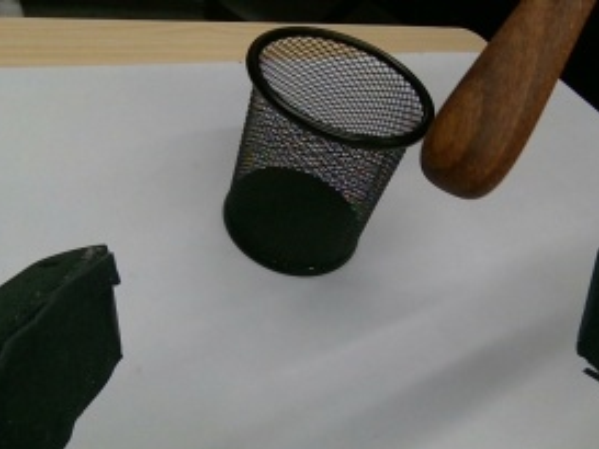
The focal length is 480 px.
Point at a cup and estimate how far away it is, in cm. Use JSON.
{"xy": [338, 108], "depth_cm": 26.2}
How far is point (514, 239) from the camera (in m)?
0.346
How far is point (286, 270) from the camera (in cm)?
26.3
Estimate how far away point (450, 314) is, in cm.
28.3
